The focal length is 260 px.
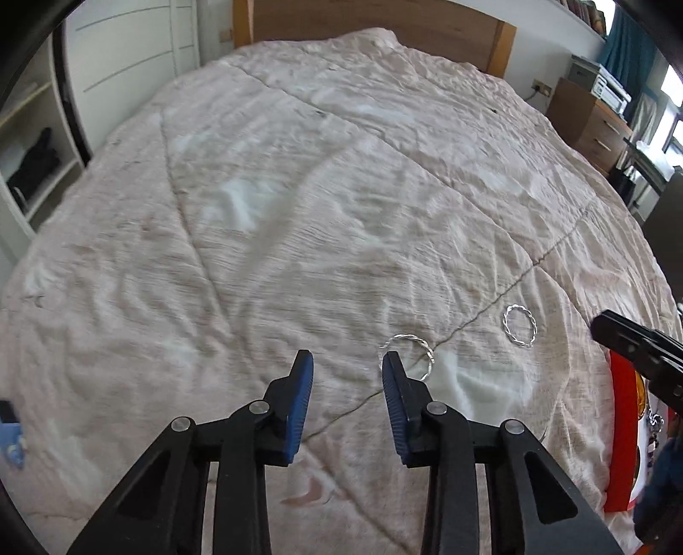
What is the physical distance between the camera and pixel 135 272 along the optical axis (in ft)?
0.64

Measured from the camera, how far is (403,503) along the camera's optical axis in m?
0.12

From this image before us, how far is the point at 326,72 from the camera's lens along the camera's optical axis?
1.882 ft

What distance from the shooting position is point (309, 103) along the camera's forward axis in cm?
41.2

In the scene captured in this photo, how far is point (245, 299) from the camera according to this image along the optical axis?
191mm

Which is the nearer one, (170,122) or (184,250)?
(184,250)

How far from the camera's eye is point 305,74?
0.55 metres

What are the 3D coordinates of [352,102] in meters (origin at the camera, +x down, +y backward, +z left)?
(-0.381, -0.433, -0.012)

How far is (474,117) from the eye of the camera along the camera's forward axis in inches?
19.73

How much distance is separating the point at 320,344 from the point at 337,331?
16 mm

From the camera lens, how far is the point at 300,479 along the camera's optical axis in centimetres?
12.5

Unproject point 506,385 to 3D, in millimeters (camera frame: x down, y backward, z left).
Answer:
(72, -165, -122)

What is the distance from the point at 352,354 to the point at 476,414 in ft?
0.33

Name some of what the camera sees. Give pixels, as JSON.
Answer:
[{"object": "red tray", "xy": [621, 435]}]

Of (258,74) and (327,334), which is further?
(258,74)

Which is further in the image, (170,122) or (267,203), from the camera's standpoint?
(170,122)

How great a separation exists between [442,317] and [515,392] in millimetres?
86

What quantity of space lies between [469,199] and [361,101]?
1.127 feet
